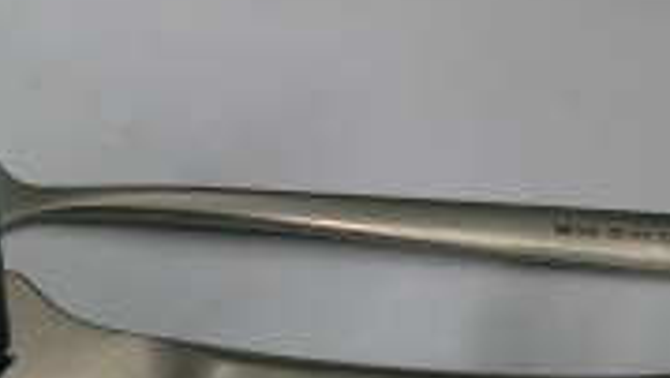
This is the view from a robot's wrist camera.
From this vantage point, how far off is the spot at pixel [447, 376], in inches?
5.2 inches
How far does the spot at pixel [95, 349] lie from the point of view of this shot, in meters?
0.123 meters
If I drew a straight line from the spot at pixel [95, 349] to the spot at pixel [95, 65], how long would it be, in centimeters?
6.2 centimeters
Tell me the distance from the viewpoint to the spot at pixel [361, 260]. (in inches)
5.6 inches
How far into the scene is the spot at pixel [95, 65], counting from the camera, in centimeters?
15.8 centimeters
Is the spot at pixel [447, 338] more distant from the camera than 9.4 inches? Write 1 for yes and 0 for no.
0
